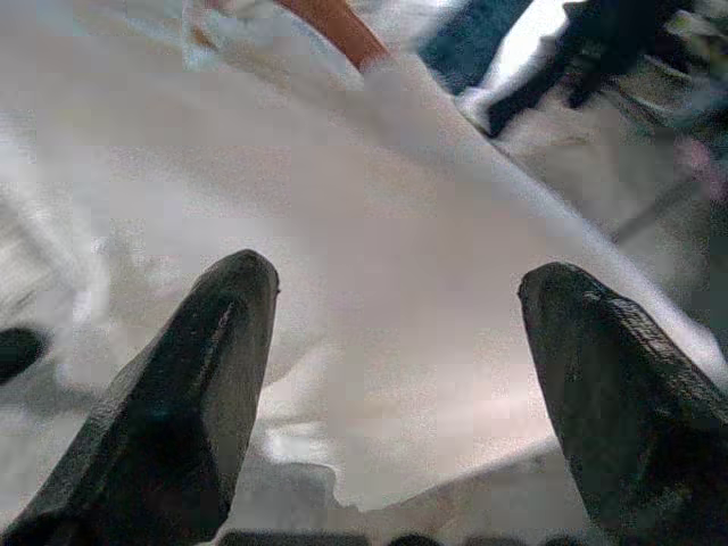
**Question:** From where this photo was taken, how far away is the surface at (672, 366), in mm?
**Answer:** 63 mm

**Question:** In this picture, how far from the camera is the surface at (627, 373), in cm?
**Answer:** 6.5 cm

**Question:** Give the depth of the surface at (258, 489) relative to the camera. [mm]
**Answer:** 710 mm

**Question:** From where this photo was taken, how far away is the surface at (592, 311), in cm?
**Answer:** 7.6 cm

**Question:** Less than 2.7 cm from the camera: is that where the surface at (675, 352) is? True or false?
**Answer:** False

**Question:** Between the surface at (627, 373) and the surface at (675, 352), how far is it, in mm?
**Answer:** 7 mm

